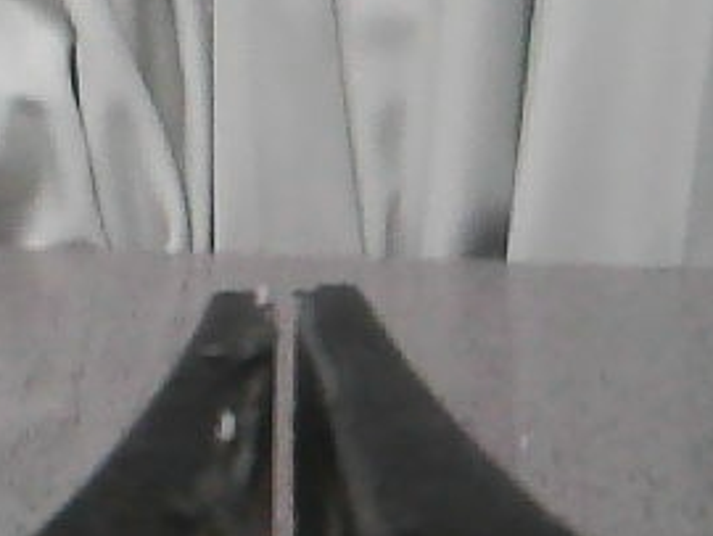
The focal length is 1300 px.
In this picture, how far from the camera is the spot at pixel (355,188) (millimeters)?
About 684 millimeters.
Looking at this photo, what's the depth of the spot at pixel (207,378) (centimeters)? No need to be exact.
About 10 centimeters.
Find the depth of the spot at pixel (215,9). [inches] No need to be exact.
About 25 inches.
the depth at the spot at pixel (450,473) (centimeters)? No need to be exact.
About 8 centimeters.
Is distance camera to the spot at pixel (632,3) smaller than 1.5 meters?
Yes.
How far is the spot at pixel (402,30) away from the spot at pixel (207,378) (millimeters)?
About 579 millimeters.
